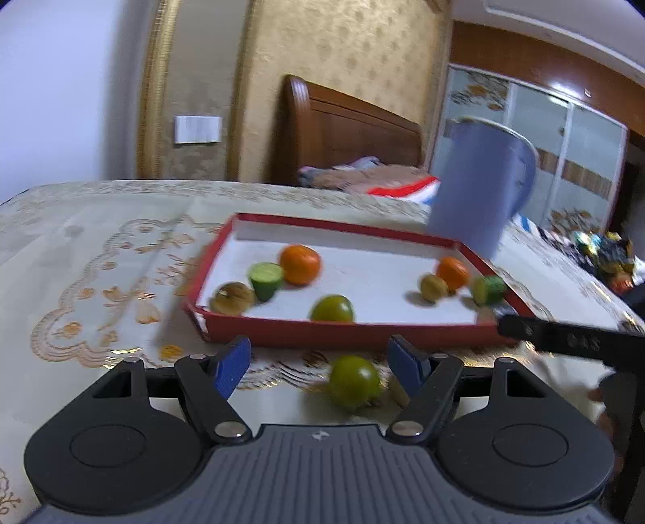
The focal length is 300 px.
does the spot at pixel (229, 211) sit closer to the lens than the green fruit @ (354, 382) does no
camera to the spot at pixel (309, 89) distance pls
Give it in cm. It's about 118.1 centimeters away.
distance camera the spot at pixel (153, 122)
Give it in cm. It's roughly 70.4 centimeters from the lens.
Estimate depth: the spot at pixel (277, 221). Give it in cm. It's roughly 36.4 centimeters from the lens.
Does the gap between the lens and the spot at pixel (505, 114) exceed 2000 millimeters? yes
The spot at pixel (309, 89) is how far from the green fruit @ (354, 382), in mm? roughly 1332 millimeters
